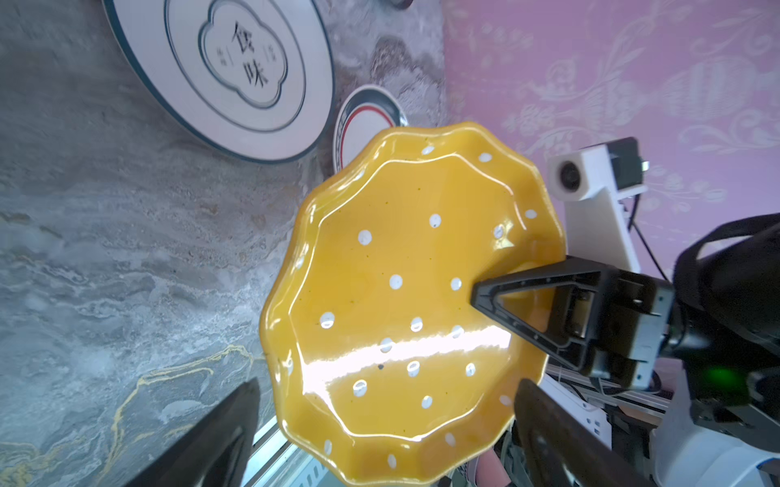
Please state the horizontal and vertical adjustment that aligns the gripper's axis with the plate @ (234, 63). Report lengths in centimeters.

12.4 to the left, then 10.8 up

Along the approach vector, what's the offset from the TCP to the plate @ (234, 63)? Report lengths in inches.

8.1

